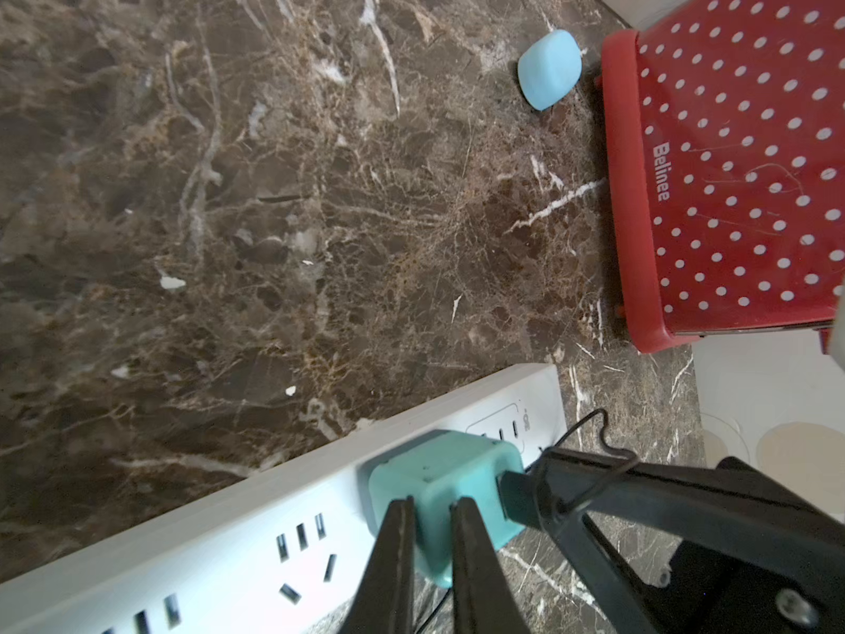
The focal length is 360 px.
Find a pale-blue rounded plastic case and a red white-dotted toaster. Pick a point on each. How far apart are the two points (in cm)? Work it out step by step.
Pale-blue rounded plastic case: at (551, 68), depth: about 25.0 cm
Red white-dotted toaster: at (750, 165), depth: about 25.1 cm
Difference in the image plane: about 15.5 cm
Depth difference = 25.1 - 25.0 = 0.1 cm
Straight-line distance = sqrt(difference in the image plane^2 + depth difference^2) = sqrt(15.5^2 + 0.1^2) = 15.5 cm
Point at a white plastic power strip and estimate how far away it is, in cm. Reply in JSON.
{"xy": [234, 527], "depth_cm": 10.5}
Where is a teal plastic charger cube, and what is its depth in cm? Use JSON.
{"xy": [437, 483], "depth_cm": 10.3}
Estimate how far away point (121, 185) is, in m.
0.12
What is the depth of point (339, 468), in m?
0.13
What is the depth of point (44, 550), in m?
0.10
